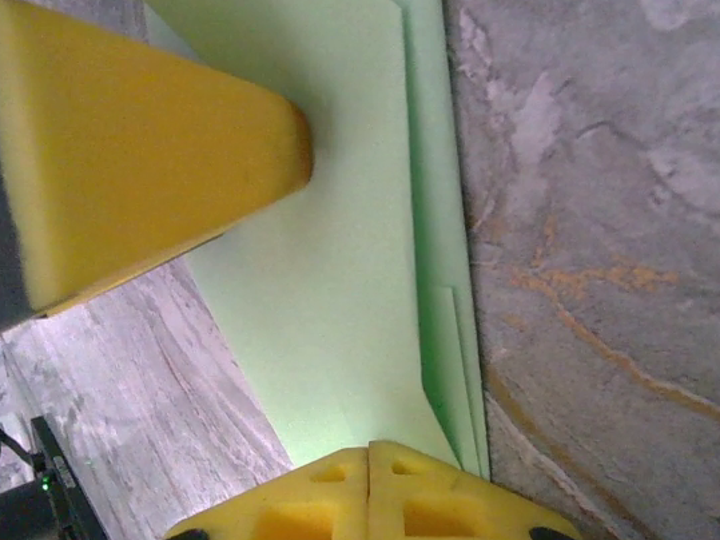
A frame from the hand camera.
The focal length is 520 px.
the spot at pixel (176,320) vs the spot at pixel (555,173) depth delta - 0.10 m
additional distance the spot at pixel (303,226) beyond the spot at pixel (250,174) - 0.02 m
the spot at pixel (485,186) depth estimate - 0.07 m
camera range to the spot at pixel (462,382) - 0.08 m
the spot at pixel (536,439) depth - 0.07 m
